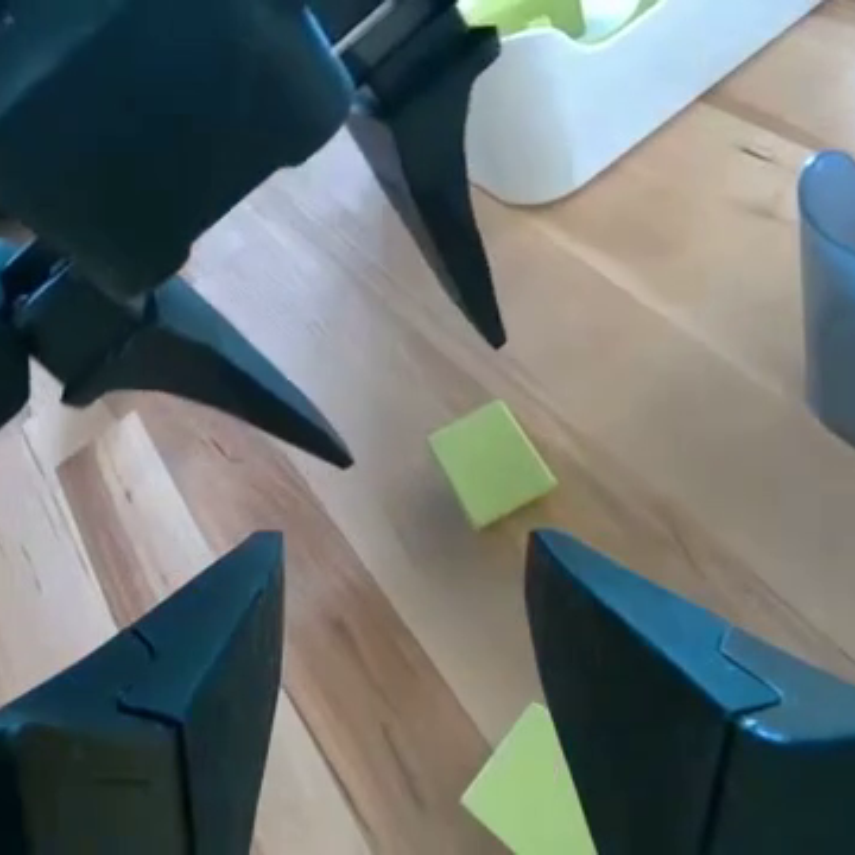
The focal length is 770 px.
**Question:** The light green block near (497, 471): how far in front of the fingers, along the direction the hand points?
**Answer:** approx. 144 millimetres

**Question:** how far left-right is the light green block near (497, 471) relative to the hand
**Answer:** 42 millimetres to the right

